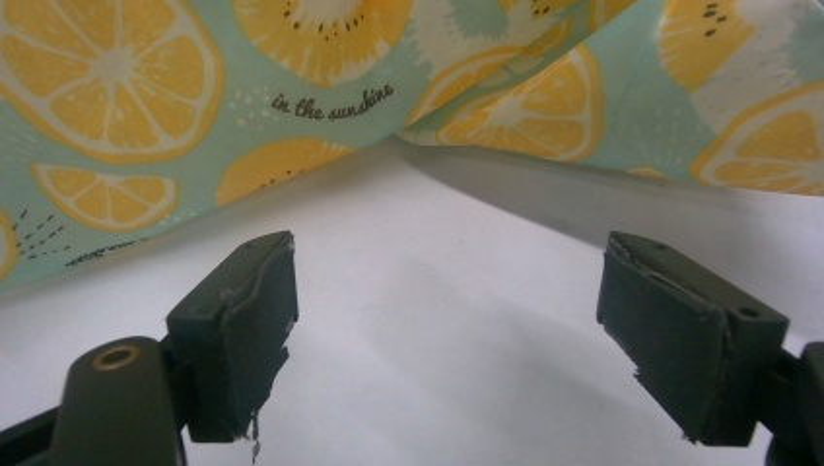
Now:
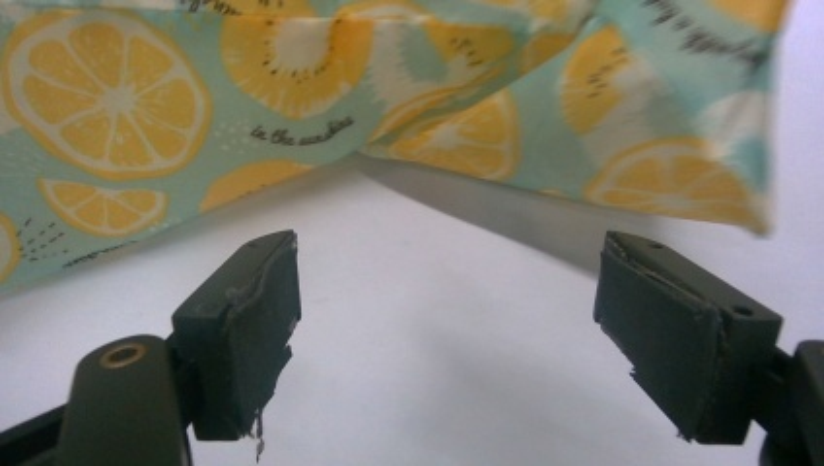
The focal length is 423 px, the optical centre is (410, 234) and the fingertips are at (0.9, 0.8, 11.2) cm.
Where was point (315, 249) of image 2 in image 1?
[352, 250]
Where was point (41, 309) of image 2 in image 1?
[47, 316]
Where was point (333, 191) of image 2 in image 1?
[368, 182]
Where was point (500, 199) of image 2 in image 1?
[568, 187]
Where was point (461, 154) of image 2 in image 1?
[528, 131]
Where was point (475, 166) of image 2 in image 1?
[545, 144]
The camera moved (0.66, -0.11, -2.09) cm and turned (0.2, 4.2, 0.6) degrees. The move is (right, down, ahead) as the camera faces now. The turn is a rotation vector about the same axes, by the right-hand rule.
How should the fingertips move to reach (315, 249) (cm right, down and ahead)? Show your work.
Match in image 1: (352, 250)
Lens distortion: small
Corrected for the turn = (352, 250) rotated by (-0.2, -4.2, -0.6) degrees = (320, 252)
Disparity in x = 320 - 315 = 5 px, too small to triangulate
Depth ≈ 17.7 cm
Right of the camera = (x - centre x) × depth / focal length = (315 - 410) × 17.7 / 423 = -4.0 cm
Down from the camera = (y - centre y) × depth / focal length = (249 - 234) × 17.7 / 423 = 0.6 cm
From the fingertips = (right, down, depth) - fingertips = (-4.0, 0.6, 17.7) - (0.9, 0.8, 11.2) = (-4.9, -0.2, 6.5) cm
If I closed now, would that point be between the fingertips? no
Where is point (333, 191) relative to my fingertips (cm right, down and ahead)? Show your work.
Match in image 1: (368, 182)
Lens distortion: small
Corrected for the turn = (368, 182) rotated by (-0.2, -4.2, -0.6) degrees = (336, 184)
Disparity in y = 184 - 191 = -7 px, too small to triangulate
Depth ≈ 19.3 cm
Right of the camera = (x - centre x) × depth / focal length = (333 - 410) × 19.3 / 423 = -3.5 cm
Down from the camera = (y - centre y) × depth / focal length = (191 - 234) × 19.3 / 423 = -2.0 cm
From the fingertips = (right, down, depth) - fingertips = (-3.5, -2.0, 19.3) - (0.9, 0.8, 11.2) = (-4.4, -2.8, 8.1) cm
If I closed now, would that point be between the fingertips? no
